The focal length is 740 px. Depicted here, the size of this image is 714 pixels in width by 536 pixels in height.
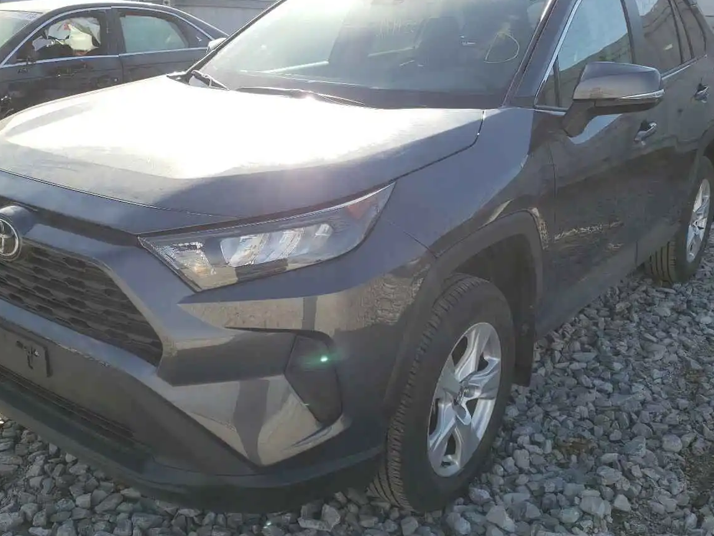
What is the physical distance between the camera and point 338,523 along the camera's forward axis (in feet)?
8.48

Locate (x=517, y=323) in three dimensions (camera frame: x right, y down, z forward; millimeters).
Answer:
(611, 210, 2859)

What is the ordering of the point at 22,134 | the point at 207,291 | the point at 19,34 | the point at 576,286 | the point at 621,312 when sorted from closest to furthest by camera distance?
the point at 207,291 → the point at 22,134 → the point at 576,286 → the point at 621,312 → the point at 19,34

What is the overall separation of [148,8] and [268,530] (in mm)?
5748

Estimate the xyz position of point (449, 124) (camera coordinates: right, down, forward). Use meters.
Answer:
(0.31, -0.48, 2.48)

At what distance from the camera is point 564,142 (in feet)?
9.26

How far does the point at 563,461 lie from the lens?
119 inches

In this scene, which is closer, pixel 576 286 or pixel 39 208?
pixel 39 208

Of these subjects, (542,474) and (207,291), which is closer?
(207,291)

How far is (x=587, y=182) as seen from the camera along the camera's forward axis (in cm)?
300

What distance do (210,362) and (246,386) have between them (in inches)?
4.4

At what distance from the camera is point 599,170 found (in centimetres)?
309

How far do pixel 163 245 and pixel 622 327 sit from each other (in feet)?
10.1

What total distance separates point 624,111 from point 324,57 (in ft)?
4.15

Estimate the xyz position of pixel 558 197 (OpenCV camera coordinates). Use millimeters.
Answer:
(754, -265, 2802)

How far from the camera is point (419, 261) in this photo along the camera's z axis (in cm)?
213

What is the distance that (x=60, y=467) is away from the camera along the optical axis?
2.80 metres

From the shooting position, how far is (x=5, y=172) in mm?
2280

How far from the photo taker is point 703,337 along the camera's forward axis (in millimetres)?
4176

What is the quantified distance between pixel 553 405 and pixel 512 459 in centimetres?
54

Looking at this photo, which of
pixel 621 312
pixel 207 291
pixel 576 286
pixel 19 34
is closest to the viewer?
pixel 207 291

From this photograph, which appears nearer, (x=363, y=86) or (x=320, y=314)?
(x=320, y=314)

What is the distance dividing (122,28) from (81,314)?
17.3 ft
